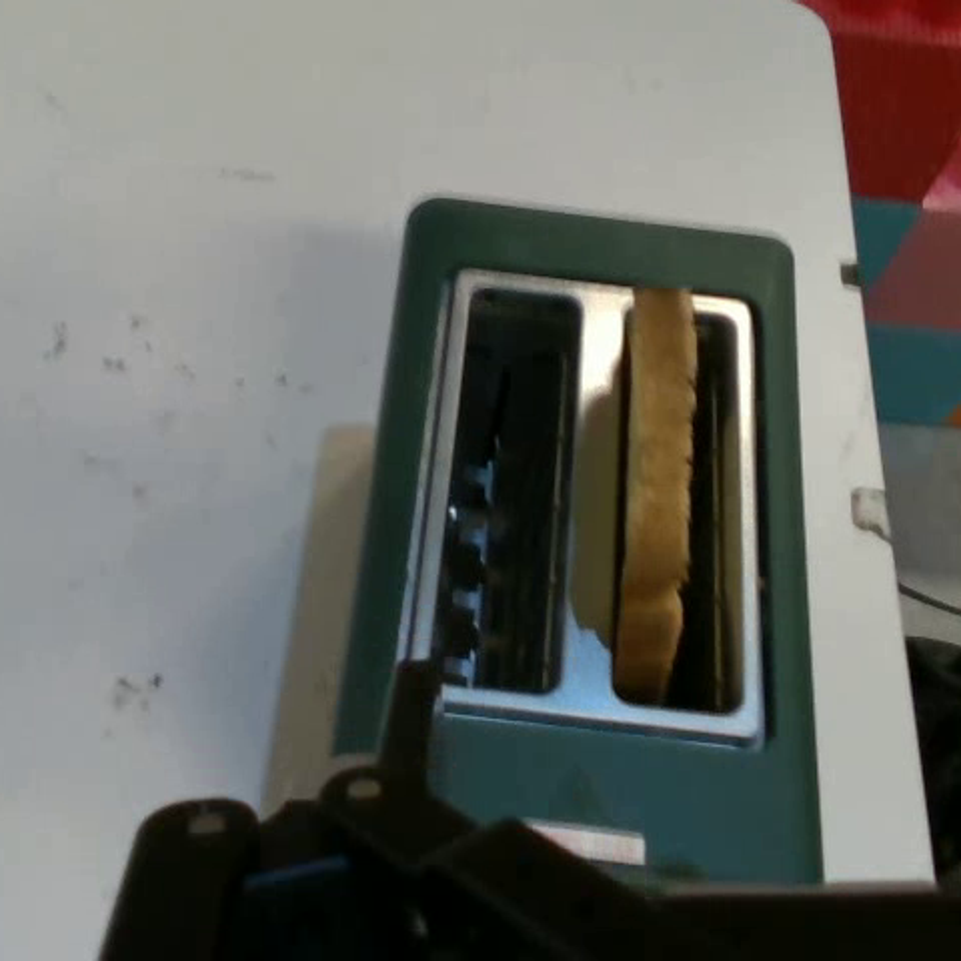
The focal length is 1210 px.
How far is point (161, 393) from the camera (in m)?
0.52
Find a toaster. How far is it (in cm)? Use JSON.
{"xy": [585, 803], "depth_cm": 29.6}
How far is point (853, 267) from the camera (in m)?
0.60
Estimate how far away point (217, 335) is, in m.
0.54
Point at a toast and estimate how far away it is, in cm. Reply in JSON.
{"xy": [655, 491], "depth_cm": 28.6}
